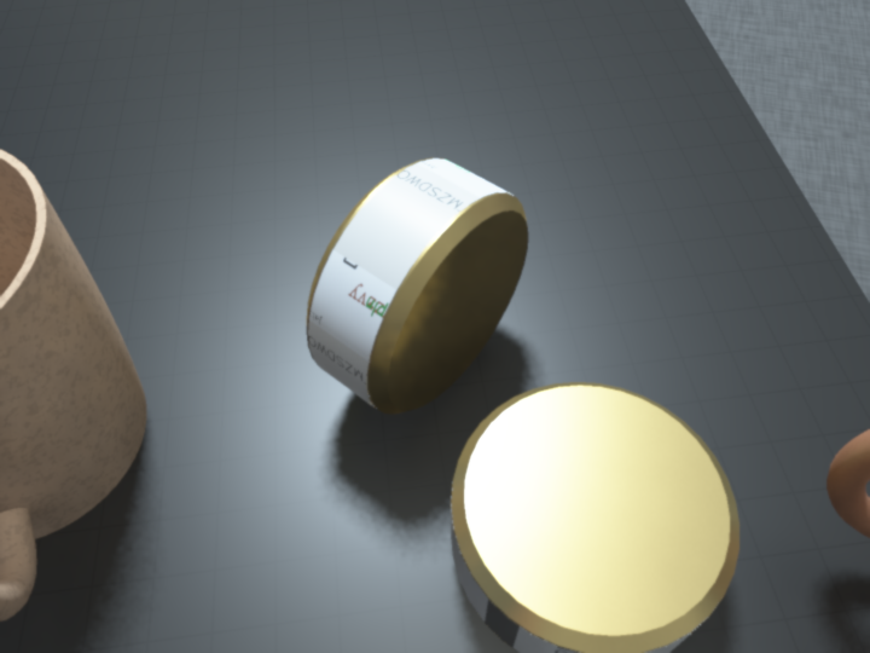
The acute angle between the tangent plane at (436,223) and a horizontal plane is 4°.
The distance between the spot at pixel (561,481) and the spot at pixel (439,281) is 0.07 metres.
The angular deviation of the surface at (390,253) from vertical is 66°.
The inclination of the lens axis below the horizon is 54°.
